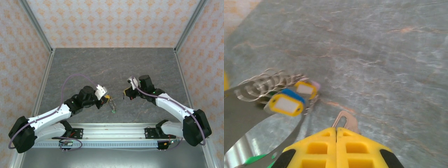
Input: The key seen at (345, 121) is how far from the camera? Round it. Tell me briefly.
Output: Depth: 22 cm.
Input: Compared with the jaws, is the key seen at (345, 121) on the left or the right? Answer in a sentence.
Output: The answer is right.
